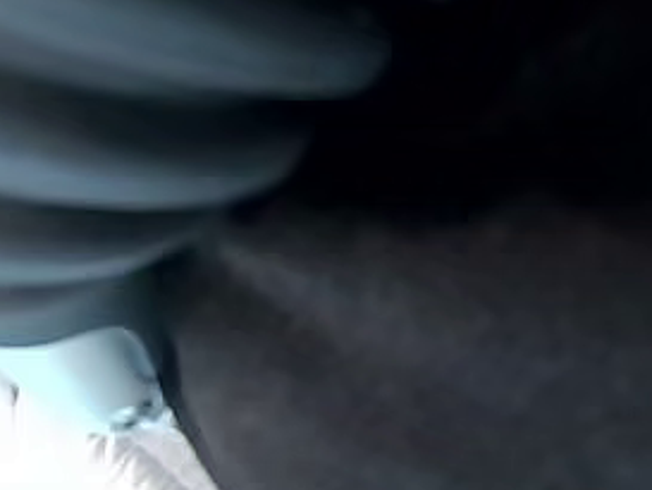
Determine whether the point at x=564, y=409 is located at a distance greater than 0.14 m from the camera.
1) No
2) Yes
1
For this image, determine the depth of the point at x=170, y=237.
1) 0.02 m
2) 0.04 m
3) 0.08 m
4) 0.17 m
3
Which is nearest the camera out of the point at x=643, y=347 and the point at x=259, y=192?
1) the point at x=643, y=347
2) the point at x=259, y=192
1
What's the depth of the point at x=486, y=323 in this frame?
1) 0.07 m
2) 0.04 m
1
